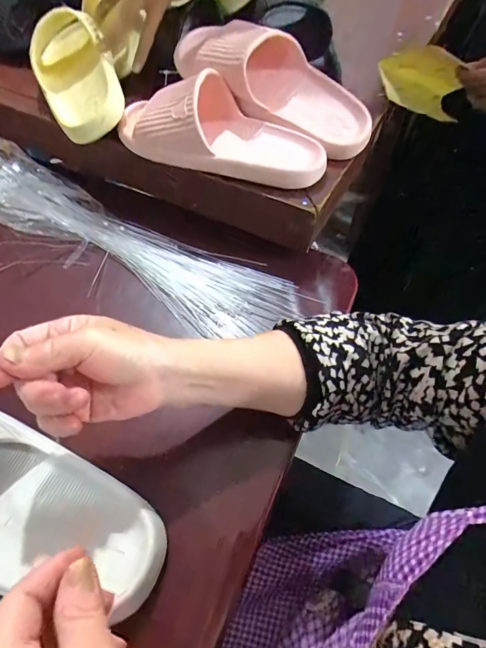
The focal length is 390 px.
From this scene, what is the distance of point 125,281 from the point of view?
18.04 inches

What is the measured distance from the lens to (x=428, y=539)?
0.851 feet

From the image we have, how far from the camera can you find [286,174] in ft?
1.376

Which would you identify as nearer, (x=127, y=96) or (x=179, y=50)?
(x=179, y=50)

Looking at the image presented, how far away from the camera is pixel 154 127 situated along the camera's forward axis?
43.7 cm

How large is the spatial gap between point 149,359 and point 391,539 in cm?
38.4

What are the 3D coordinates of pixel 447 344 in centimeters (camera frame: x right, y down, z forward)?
(15.7, 1.6, 30.0)

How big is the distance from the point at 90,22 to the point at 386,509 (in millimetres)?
771

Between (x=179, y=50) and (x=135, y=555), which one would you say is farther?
(x=179, y=50)

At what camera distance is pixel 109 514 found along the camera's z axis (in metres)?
0.299

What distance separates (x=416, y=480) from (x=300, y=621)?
0.722 m

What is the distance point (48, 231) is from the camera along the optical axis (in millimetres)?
487

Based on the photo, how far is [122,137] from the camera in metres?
0.466

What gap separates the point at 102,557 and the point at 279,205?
36.6 cm

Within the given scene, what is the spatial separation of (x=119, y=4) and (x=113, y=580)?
64.5 cm

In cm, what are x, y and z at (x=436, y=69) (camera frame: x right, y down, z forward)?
(27.3, -35.9, 55.0)

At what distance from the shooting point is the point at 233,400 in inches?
12.39

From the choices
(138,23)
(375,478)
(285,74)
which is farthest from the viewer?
(375,478)

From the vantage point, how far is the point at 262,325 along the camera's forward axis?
0.425 metres

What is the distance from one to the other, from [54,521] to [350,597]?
318 millimetres

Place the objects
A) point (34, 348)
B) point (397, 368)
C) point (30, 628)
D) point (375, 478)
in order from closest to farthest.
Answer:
point (30, 628) → point (34, 348) → point (397, 368) → point (375, 478)

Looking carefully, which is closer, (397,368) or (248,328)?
(397,368)

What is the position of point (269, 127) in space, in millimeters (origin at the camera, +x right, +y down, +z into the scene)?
(32, -236, 468)
